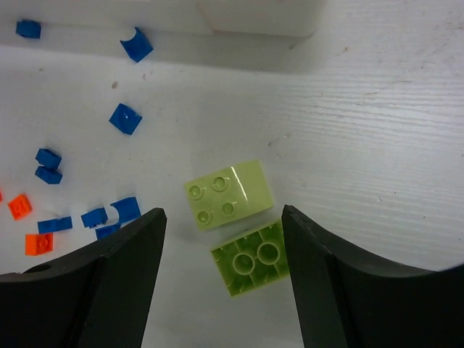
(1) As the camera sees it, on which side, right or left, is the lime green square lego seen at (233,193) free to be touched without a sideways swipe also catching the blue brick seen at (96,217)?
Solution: right
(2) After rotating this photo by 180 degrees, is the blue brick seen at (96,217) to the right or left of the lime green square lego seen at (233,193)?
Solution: right
